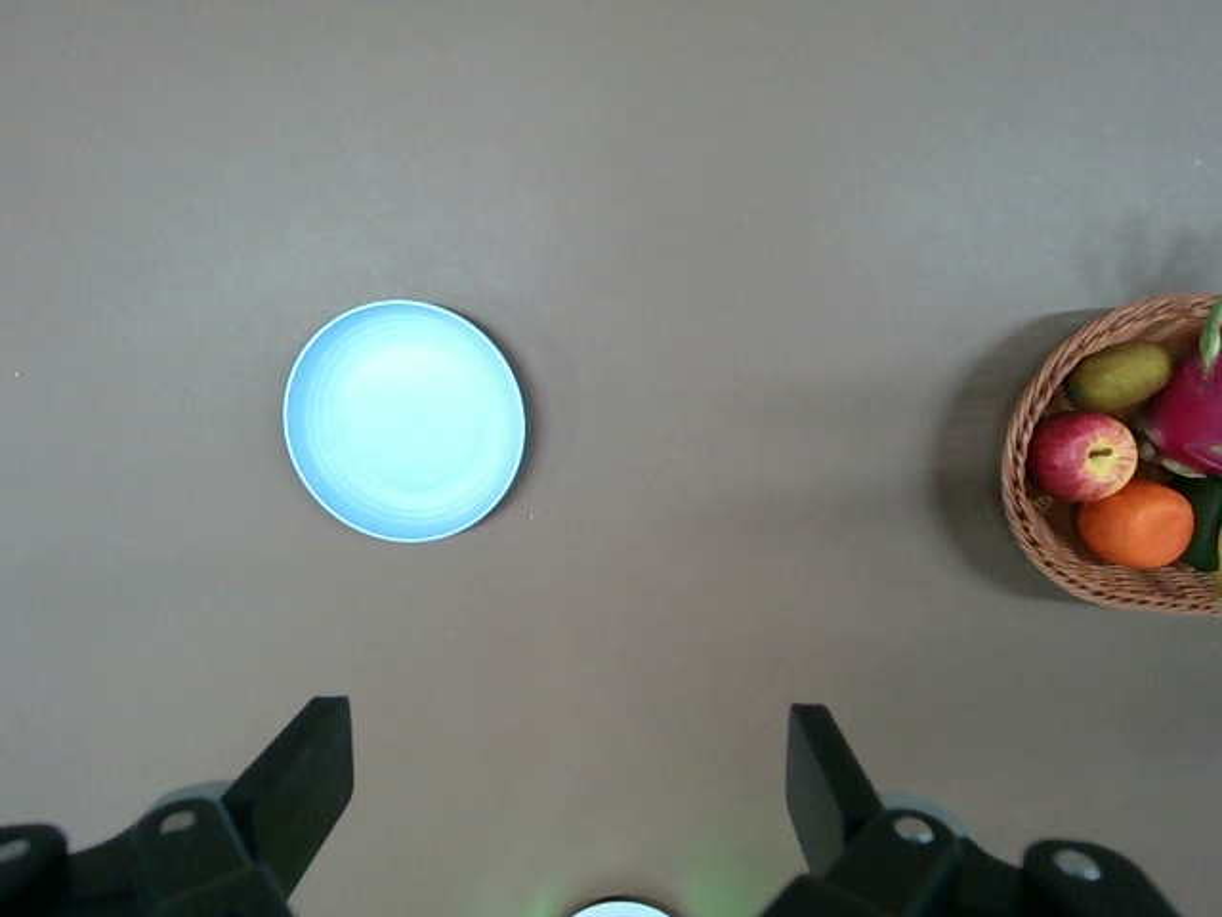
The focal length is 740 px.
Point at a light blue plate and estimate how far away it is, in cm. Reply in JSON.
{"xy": [405, 415], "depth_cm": 62.0}
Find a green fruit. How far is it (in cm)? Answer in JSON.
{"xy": [1117, 377], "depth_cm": 54.6}
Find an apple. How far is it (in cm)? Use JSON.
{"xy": [1079, 453], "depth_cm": 55.0}
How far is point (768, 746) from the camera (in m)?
0.678
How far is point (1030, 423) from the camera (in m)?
0.556
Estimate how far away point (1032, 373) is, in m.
0.611
